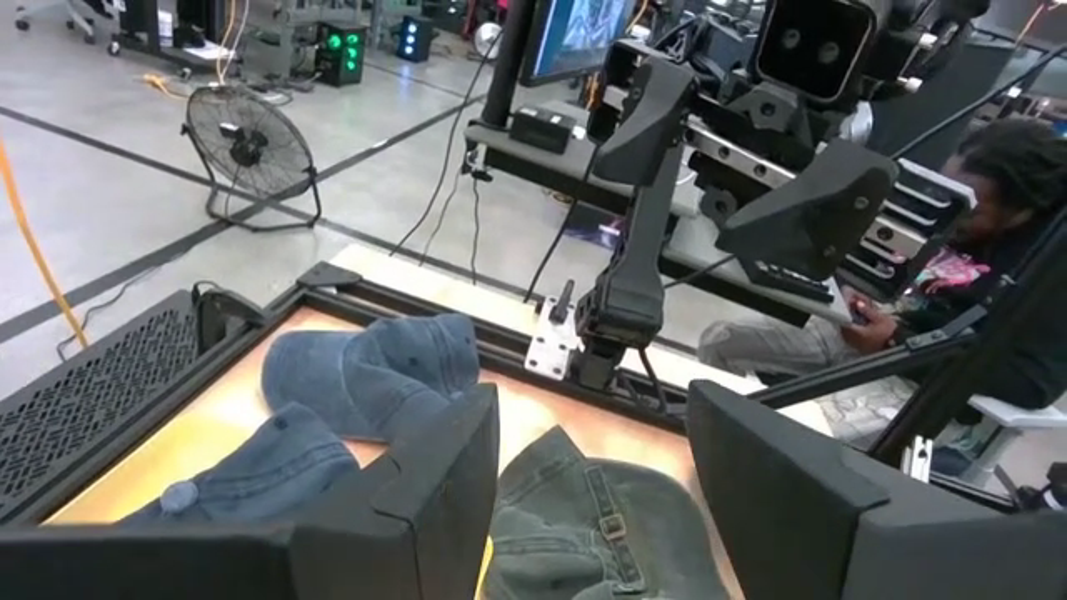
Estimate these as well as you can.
est. length of the hat @ (375, 377) (cm): 21.7
the top button/the hat @ (375, 377) closer to camera: top button
